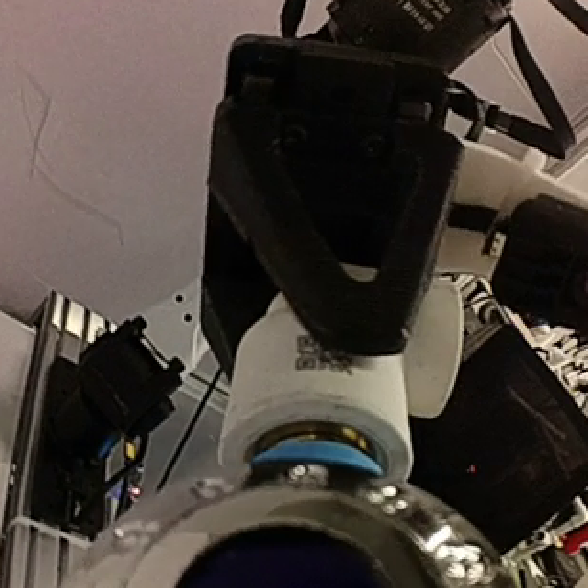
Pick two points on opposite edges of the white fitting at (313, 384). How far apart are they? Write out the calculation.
Actual size: about 3.4 cm
Edge pixels: (233, 379), (405, 391)
Size in the image = sqrt((405 - 233)^2 + (391 - 379)^2) = 172 px
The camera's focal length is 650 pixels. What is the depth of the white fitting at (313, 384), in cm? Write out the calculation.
Distance from the camera = focal length * actual size / size in the image = 650 * 3.4 / 172 = 12.8 cm
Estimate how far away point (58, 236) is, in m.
0.647
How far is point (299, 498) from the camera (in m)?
0.093
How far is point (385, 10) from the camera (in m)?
0.215
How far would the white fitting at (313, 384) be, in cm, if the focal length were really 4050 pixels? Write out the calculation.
Distance from the camera = focal length * actual size / size in the image = 4050 * 3.4 / 172 = 80.1 cm
